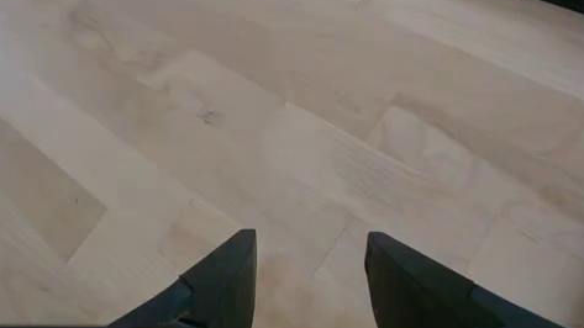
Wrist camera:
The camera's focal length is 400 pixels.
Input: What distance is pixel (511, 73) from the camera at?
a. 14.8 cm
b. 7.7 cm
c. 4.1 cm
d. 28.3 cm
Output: d
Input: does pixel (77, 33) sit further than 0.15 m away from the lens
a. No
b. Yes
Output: b
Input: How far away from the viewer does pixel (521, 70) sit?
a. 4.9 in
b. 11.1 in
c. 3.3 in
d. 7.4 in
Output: b
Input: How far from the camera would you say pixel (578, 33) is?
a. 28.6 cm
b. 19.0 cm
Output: a
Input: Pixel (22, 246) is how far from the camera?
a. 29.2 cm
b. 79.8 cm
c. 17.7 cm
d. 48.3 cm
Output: a
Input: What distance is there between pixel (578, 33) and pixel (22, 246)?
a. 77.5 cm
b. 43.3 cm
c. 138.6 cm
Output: b
